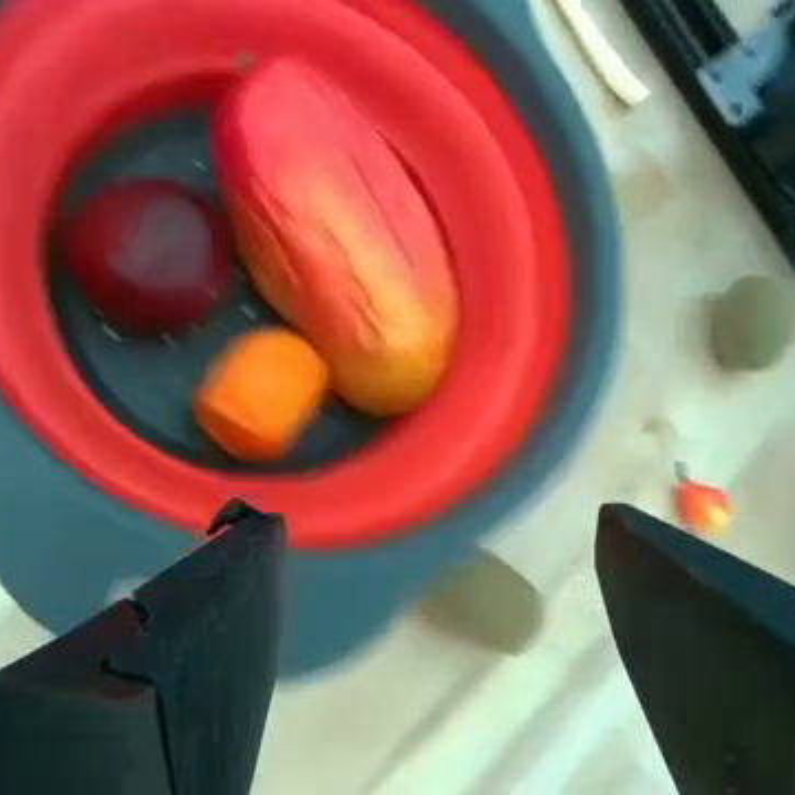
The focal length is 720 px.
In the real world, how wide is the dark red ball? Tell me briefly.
48 mm, roughly.
